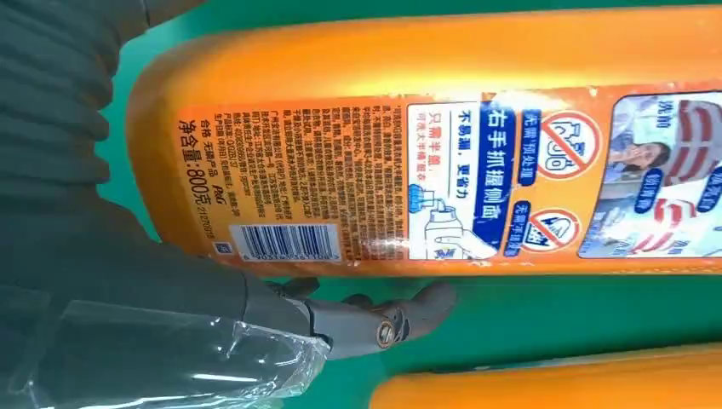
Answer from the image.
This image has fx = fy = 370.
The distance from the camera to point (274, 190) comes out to 3.9 in.
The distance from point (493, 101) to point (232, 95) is 2.4 in.
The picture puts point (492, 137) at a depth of 3.3 in.
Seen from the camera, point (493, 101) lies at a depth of 3.2 in.
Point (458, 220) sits 3.8 in from the camera.
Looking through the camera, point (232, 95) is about 3.5 in away.
